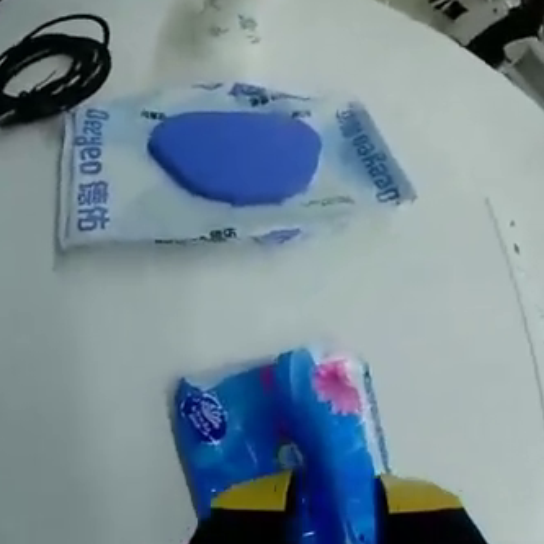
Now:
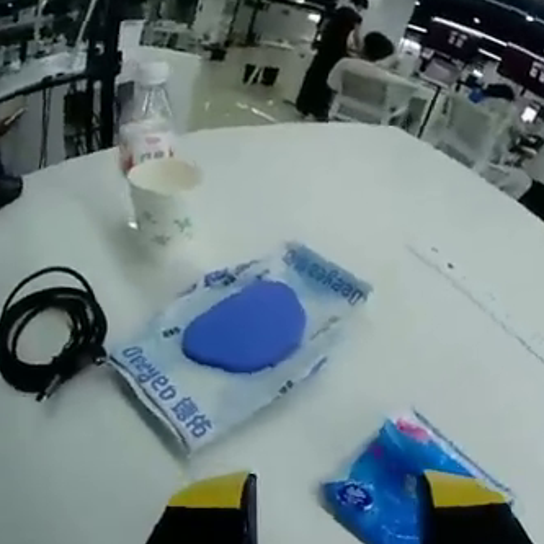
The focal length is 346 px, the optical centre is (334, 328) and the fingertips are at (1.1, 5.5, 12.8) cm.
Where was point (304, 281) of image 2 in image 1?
[342, 145]
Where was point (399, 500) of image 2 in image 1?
[257, 459]
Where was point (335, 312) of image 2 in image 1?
[352, 195]
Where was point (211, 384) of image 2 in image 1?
[142, 183]
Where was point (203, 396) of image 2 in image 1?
[123, 190]
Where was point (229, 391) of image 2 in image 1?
[154, 199]
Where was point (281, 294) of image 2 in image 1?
[305, 142]
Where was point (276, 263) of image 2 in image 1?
[325, 113]
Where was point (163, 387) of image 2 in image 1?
[91, 160]
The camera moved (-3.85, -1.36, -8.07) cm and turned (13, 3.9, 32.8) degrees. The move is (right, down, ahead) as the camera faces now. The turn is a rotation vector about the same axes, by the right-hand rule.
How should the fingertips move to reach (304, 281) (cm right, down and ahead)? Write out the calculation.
Match in image 1: (342, 145)
Lens distortion: too large to triangulate
Depth by eye ≈ 32.1 cm
Right of the camera = (x - centre x) * depth / focal length = (304 - 334) * 32.1 / 346 = -2.8 cm
Down from the camera = (y - centre y) * depth / focal length = (281 - 328) * 32.1 / 346 = -4.4 cm
Offset = (right, down, depth) - fingertips = (-2.8, -4.4, 32.1) - (1.1, 5.5, 12.8) = (-3.9, -9.9, 19.3) cm
Between the fingers? no
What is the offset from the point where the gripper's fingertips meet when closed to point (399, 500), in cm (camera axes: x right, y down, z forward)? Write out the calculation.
Match in image 1: (257, 459)
Lens distortion: too large to triangulate
Depth by eye ≈ 20.2 cm
Right of the camera ≈ 4.2 cm
Down from the camera ≈ 11.2 cm
Offset = (right, down, depth) - fingertips = (4.2, 11.2, 20.2) - (1.1, 5.5, 12.8) = (3.1, 5.7, 7.4) cm
Between the fingers? no
